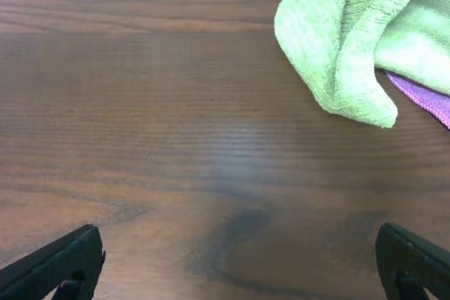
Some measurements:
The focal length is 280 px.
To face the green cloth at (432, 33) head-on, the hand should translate 15.6 cm right and 5.7 cm up.
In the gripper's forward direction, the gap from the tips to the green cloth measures 16.8 cm.
